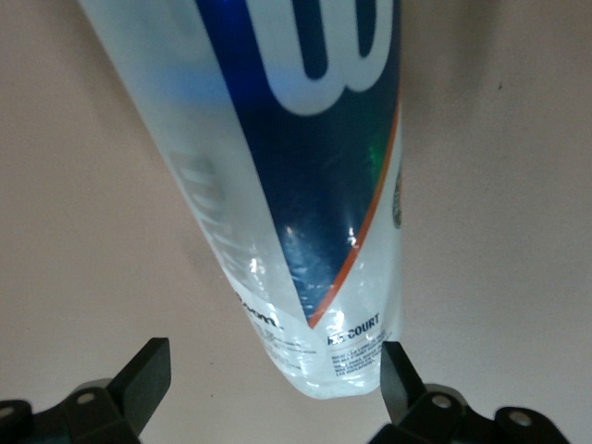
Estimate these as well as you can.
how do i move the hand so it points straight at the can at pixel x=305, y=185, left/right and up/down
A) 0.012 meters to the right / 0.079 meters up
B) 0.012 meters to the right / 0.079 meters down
A

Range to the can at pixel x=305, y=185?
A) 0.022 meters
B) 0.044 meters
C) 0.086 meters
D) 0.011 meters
C

